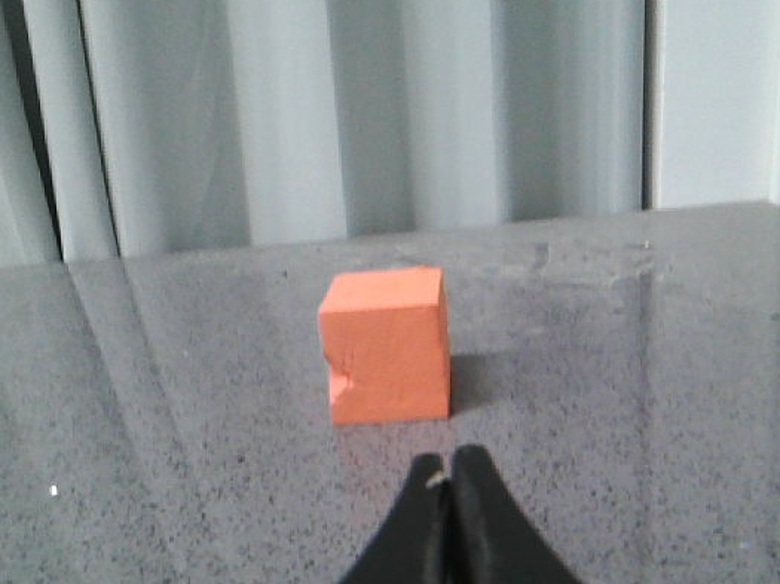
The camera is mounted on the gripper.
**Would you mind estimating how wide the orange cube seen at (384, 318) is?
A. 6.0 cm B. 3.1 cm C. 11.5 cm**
A

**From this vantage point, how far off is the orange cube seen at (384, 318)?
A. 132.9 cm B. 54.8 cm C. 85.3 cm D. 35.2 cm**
D

